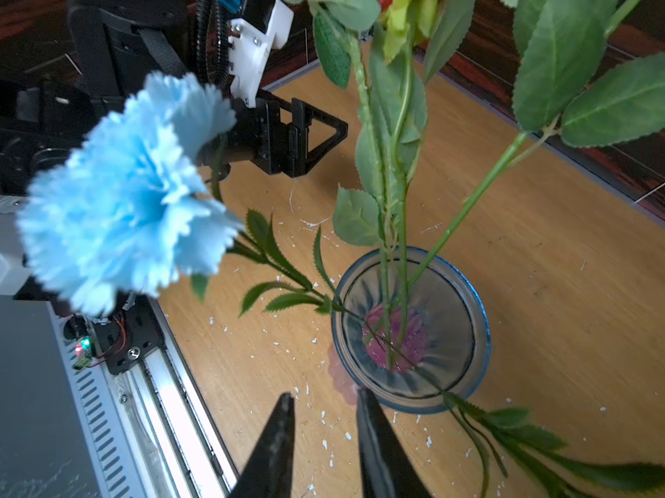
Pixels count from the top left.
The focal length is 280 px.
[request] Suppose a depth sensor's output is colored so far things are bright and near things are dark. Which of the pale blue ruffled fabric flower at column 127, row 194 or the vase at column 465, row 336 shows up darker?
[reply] the pale blue ruffled fabric flower
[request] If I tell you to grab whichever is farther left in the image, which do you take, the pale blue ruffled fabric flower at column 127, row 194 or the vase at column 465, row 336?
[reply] the pale blue ruffled fabric flower
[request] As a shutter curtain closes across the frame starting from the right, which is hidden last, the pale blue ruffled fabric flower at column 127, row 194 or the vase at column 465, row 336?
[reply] the pale blue ruffled fabric flower
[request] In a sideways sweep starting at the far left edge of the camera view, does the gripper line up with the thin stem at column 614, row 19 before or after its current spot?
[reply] after
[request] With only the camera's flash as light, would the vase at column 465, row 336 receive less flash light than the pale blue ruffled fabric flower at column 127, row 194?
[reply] yes
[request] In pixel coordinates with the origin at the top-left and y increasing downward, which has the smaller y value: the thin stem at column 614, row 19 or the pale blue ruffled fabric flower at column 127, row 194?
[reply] the thin stem
